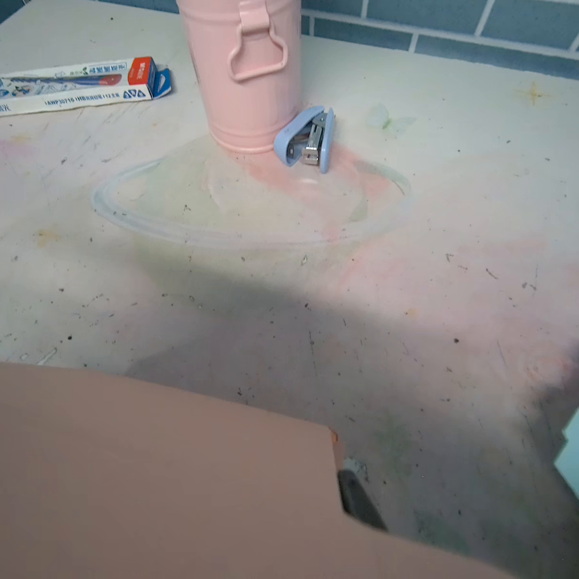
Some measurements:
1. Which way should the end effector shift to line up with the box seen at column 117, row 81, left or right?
left
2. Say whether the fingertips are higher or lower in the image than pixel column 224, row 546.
Higher
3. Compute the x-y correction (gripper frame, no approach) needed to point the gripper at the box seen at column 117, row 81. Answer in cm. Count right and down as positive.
-16.7, -12.8
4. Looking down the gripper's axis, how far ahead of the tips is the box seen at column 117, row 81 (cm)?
34.3
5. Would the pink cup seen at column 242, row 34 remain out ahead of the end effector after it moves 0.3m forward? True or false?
False
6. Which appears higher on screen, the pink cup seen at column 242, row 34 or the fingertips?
The pink cup seen at column 242, row 34
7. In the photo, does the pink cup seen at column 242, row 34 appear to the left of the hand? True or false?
True
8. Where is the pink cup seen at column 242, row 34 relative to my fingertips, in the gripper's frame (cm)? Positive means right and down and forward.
-2.3, -14.0, 21.6
